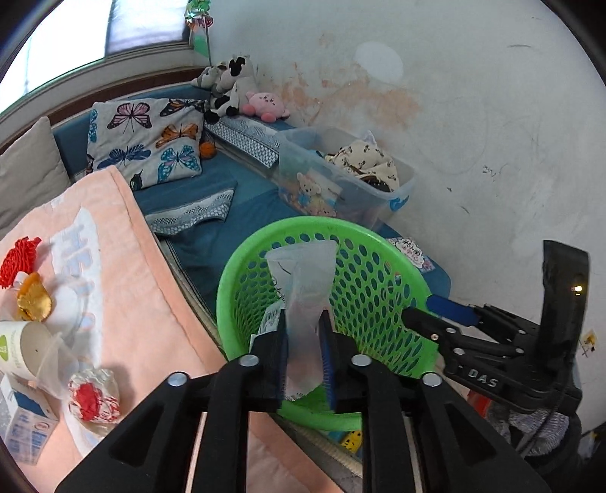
Euclidean distance the spot at (x=478, y=146) to the spot at (x=245, y=152) (cm) = 89.2
the spot at (x=478, y=146) z distance from camera (cm) = 51.3
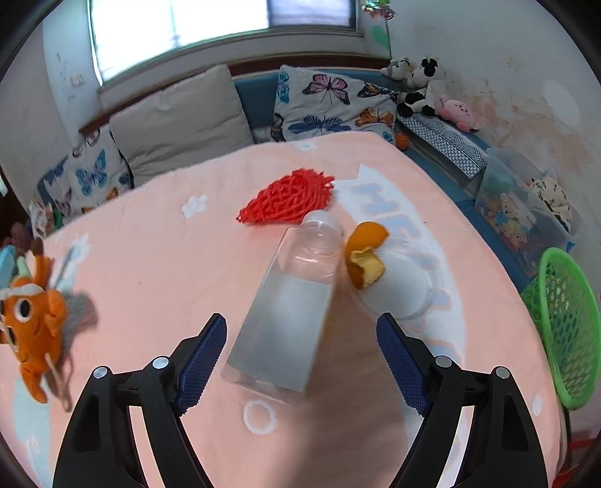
Euclidean distance the spot at (x=308, y=71) to the spot at (x=456, y=366) (cm) = 110.7
the spot at (x=305, y=109) z distance from camera (cm) = 84.7
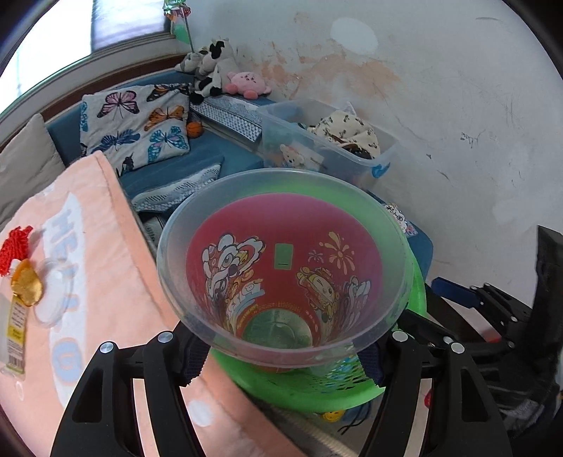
Euclidean distance the spot at (x=178, y=76) to the spot at (x=442, y=166) (cm) = 132.4
the spot at (x=250, y=246) z distance from camera (cm) = 12.0
